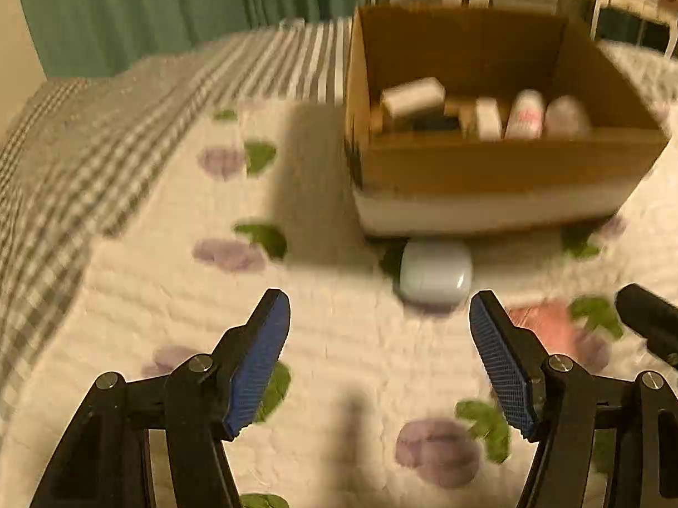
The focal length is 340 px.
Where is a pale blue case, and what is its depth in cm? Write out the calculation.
Position in the image: (436, 273)
Opposite edges: (401, 270), (471, 274)
Size in pixels = √((471 - 401)² + (274 - 270)²) = 70 px
Actual size ≈ 4.7 cm
Distance from the camera = focal length · actual size / size in pixels = 340 · 4.7 / 70 = 22.8 cm
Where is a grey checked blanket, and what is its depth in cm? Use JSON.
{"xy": [113, 139], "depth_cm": 24.8}
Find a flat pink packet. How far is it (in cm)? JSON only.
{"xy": [544, 320], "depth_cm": 21.0}
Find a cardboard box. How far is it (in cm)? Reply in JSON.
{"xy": [508, 162], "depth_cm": 17.4}
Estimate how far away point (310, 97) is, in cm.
34.0
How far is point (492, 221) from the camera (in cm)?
22.0
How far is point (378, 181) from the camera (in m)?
0.185
